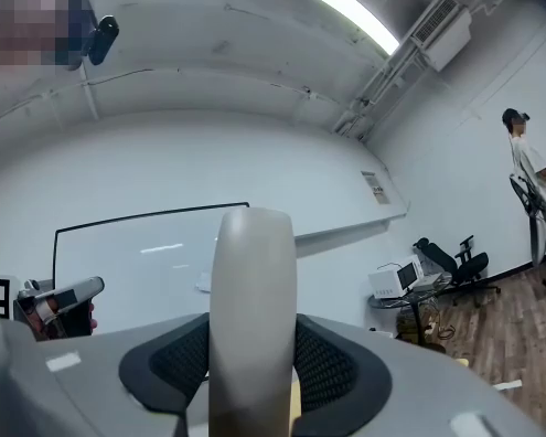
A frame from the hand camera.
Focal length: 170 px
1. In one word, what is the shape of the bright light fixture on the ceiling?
Elongated
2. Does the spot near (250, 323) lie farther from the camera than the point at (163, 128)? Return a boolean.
False
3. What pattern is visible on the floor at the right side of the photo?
The floor has a brown wood-grain plank pattern.
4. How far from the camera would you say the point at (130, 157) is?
~1.046 meters
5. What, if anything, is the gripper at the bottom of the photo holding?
The gripper does not appear to be holding any distinct object.
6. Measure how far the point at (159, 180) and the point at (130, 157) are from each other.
~0.381 meters
